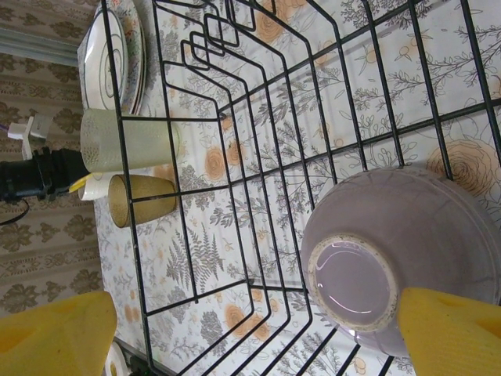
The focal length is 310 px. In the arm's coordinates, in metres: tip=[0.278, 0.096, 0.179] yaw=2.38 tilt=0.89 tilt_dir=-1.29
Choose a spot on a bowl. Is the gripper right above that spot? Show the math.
Bowl: pixel (392, 230)
Spot straight below the gripper: (372, 256)
Gap right in the picture ≈ 0.005 m
Gap up in the picture ≈ 0.012 m
Picture right, in the arm's axes = (cos(yaw), sin(yaw)) = (cos(2.38), sin(2.38)) = (-0.724, 0.690)
Picture up, in the arm's axes = (-sin(yaw), cos(yaw)) = (-0.690, -0.724)
Move = gap right × picture right + gap up × picture up = 0.005 × (-0.724, 0.690) + 0.012 × (-0.690, -0.724) = (-0.012, -0.005) m
New position = tip + move = (0.278, 0.096) + (-0.012, -0.005) = (0.266, 0.091) m
Distance to move = √((-0.012)² + (-0.005)²) = 0.013 m
Lined up (within 0.02 m)? 0.013 < 0.02, so yes
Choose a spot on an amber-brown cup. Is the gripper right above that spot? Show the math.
Amber-brown cup: pixel (149, 211)
Spot straight below the gripper: (372, 256)
Gap right in the picture ≈ -0.332 m
Gap up in the picture ≈ -0.004 m
Picture right, in the arm's axes = (cos(yaw), sin(yaw)) = (cos(2.38), sin(2.38)) = (-0.724, 0.690)
Picture up, in the arm's axes = (-sin(yaw), cos(yaw)) = (-0.690, -0.724)
Move = gap right × picture right + gap up × picture up = -0.332 × (-0.724, 0.690) + (-0.004) × (-0.690, -0.724) = (0.243, -0.226) m
New position = tip + move = (0.278, 0.096) + (0.243, -0.226) = (0.521, -0.130) m
Distance to move = √(0.243² + (-0.226)²) = 0.332 m
Lined up (within 0.02 m)? 0.332 ≥ 0.02, so no
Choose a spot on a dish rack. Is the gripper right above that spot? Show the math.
Dish rack: pixel (405, 12)
Spot straight below the gripper: (372, 256)
Gap right in the picture ≈ -0.016 m (measured parallel to the ground, though from here the point appears right of the landing spot)
Gap up in the picture ≈ 0.153 m
Picture right, in the arm's axes = (cos(yaw), sin(yaw)) = (cos(2.38), sin(2.38)) = (-0.724, 0.690)
Picture up, in the arm's axes = (-sin(yaw), cos(yaw)) = (-0.690, -0.724)
Move = gap right × picture right + gap up × picture up = -0.016 × (-0.724, 0.690) + 0.153 × (-0.690, -0.724) = (-0.094, -0.122) m
New position = tip + move = (0.278, 0.096) + (-0.094, -0.122) = (0.184, -0.026) m
Distance to move = √((-0.094)² + (-0.122)²) = 0.154 m
Lined up (within 0.02 m)? 0.154 ≥ 0.02, so no
